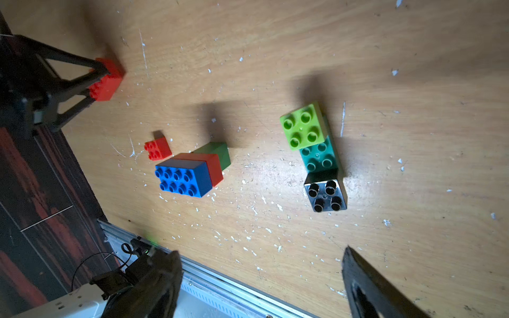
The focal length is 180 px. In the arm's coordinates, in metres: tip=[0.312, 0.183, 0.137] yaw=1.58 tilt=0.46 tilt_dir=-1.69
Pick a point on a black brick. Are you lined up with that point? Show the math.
Black brick: pixel (325, 195)
Spot straight below the gripper: (304, 171)
Error right in the picture: about 0.024 m
Error up in the picture: about -0.010 m
Picture right, in the arm's axes = (cos(yaw), sin(yaw)) = (cos(1.58), sin(1.58)) = (-0.009, 1.000)
Picture up, in the arm's axes = (-sin(yaw), cos(yaw)) = (-1.000, -0.009)
Move = error right * picture right + error up * picture up = 0.024 * (-0.009, 1.000) + (-0.010) * (-1.000, -0.009) = (0.010, 0.024) m
Target = tip + move = (0.312, 0.183) + (0.010, 0.024) = (0.322, 0.207) m
Distance to move = sqrt(0.010^2 + 0.024^2) = 0.026 m
Lined up (within 0.02 m)? 0.026 >= 0.02, so no
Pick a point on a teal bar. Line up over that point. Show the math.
Teal bar: pixel (319, 158)
Spot straight below the gripper: (304, 171)
Error right in the picture: about 0.012 m
Error up in the picture: about 0.015 m
Picture right, in the arm's axes = (cos(yaw), sin(yaw)) = (cos(1.58), sin(1.58)) = (-0.009, 1.000)
Picture up, in the arm's axes = (-sin(yaw), cos(yaw)) = (-1.000, -0.009)
Move = error right * picture right + error up * picture up = 0.012 * (-0.009, 1.000) + 0.015 * (-1.000, -0.009) = (-0.015, 0.012) m
Target = tip + move = (0.312, 0.183) + (-0.015, 0.012) = (0.297, 0.195) m
Distance to move = sqrt((-0.015)^2 + 0.012^2) = 0.019 m
Lined up before the move (within 0.02 m)? 0.019 < 0.02, so yes
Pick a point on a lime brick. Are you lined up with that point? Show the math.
Lime brick: pixel (301, 126)
Spot straight below the gripper: (304, 171)
Error right in the picture: about -0.004 m
Error up in the picture: about 0.047 m
Picture right, in the arm's axes = (cos(yaw), sin(yaw)) = (cos(1.58), sin(1.58)) = (-0.009, 1.000)
Picture up, in the arm's axes = (-sin(yaw), cos(yaw)) = (-1.000, -0.009)
Move = error right * picture right + error up * picture up = -0.004 * (-0.009, 1.000) + 0.047 * (-1.000, -0.009) = (-0.047, -0.004) m
Target = tip + move = (0.312, 0.183) + (-0.047, -0.004) = (0.265, 0.179) m
Distance to move = sqrt((-0.047)^2 + (-0.004)^2) = 0.047 m
Lined up (within 0.02 m)? 0.047 >= 0.02, so no
